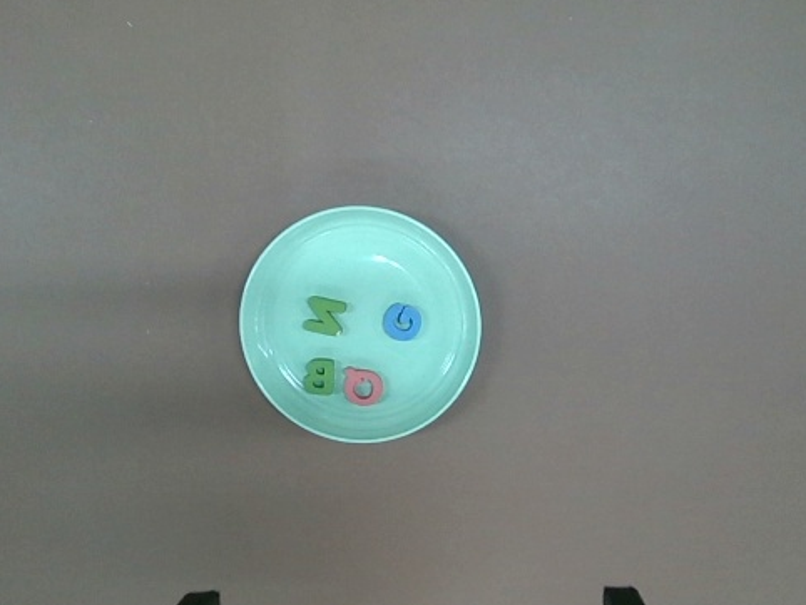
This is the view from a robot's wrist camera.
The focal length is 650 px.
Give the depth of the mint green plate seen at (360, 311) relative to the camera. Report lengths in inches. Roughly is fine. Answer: 22 inches
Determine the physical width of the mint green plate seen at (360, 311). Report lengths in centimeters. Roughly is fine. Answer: 20 centimeters
